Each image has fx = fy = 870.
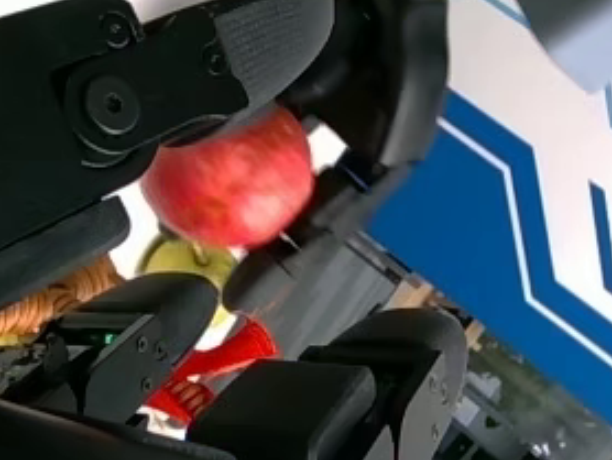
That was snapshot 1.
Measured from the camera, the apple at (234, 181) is 15.4 inches away.
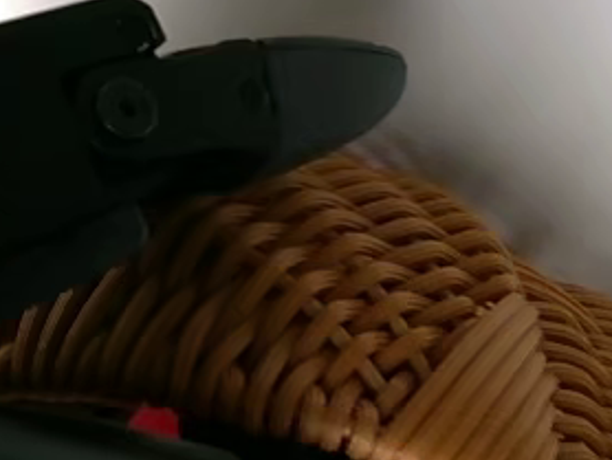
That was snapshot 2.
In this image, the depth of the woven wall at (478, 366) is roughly 4.8 inches.
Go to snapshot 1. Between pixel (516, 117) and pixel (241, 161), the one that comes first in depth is pixel (241, 161).
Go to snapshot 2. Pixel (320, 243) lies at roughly 4.7 inches from the camera.
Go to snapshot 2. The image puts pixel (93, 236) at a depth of 3.5 inches.
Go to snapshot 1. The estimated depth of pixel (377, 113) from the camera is 15.7 inches.
